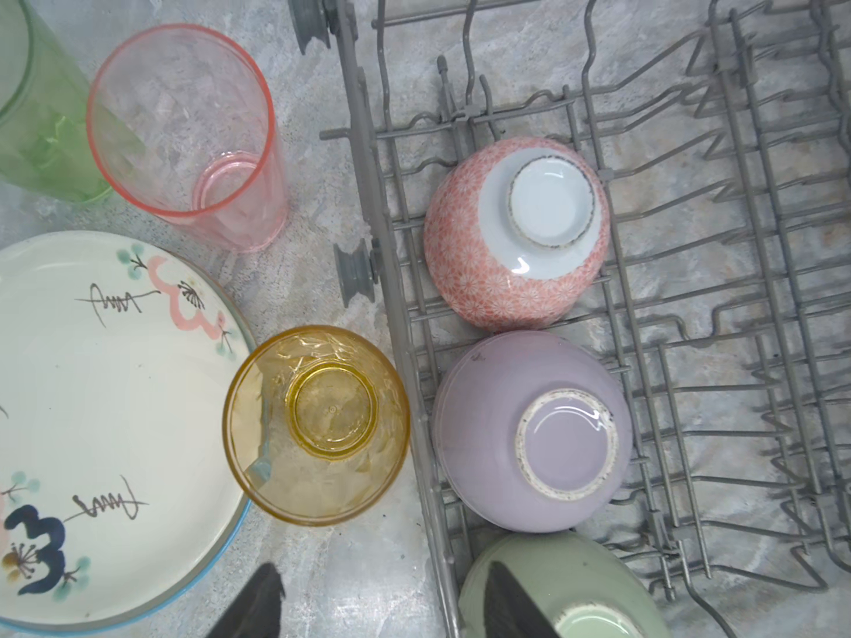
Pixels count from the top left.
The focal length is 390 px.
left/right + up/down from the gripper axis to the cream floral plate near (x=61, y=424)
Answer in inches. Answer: Left by 7.2 inches, then down by 1.8 inches
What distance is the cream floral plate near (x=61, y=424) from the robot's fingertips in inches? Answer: 9.0 inches
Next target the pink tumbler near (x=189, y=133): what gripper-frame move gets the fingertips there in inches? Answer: Left by 5.0 inches, then up by 3.8 inches, then forward by 9.5 inches
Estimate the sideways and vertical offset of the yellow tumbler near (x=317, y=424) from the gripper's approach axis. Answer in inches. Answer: Left by 1.6 inches, then down by 2.5 inches
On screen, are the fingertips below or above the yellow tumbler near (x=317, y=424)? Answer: Below
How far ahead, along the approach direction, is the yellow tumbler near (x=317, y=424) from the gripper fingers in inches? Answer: 6.0 inches
